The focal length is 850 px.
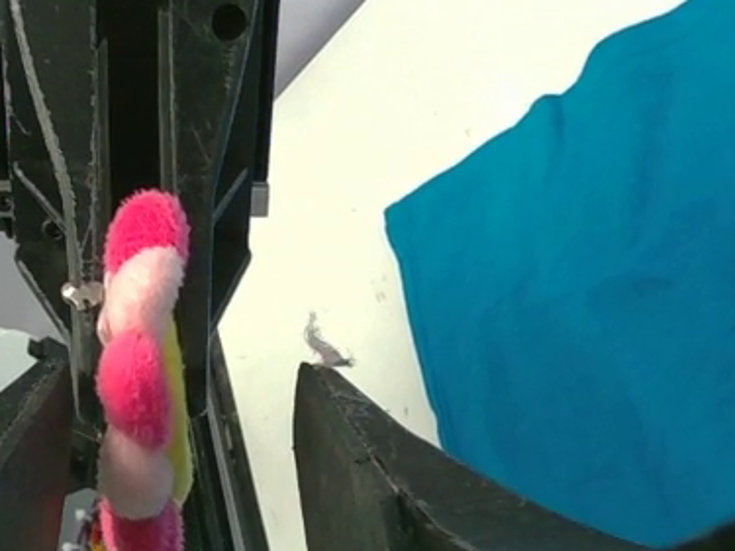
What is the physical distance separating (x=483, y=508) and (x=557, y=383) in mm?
364

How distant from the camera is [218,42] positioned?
17.5cm

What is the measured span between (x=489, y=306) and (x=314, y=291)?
15.8 cm

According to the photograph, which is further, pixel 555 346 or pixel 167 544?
pixel 555 346

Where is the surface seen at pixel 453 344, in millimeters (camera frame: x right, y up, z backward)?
(46, -38, -496)

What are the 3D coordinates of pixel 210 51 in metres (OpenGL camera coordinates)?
(-0.033, 0.046, -0.174)

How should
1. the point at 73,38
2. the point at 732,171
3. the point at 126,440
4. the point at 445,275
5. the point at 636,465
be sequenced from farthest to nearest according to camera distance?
1. the point at 445,275
2. the point at 732,171
3. the point at 636,465
4. the point at 73,38
5. the point at 126,440

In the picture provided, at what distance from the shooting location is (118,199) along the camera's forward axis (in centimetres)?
18.2

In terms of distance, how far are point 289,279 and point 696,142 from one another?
293mm

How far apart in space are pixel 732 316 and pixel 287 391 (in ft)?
0.927

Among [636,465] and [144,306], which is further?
[636,465]

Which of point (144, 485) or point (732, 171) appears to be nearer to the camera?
point (144, 485)

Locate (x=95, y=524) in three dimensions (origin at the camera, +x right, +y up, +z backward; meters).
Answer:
(-0.211, -0.194, -0.635)

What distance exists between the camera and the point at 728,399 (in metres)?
0.384

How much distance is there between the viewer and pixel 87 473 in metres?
0.559

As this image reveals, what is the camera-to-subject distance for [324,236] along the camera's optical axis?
63.2cm

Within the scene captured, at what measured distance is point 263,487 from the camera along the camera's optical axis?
0.553m

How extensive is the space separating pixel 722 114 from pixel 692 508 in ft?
0.629

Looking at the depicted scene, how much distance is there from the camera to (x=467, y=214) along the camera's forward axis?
0.534 meters

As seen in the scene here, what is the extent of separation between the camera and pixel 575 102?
513mm

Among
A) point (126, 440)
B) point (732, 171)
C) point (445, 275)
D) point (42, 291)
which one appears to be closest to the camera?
point (126, 440)

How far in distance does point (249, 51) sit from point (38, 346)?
1.273 feet

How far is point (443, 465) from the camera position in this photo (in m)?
0.099
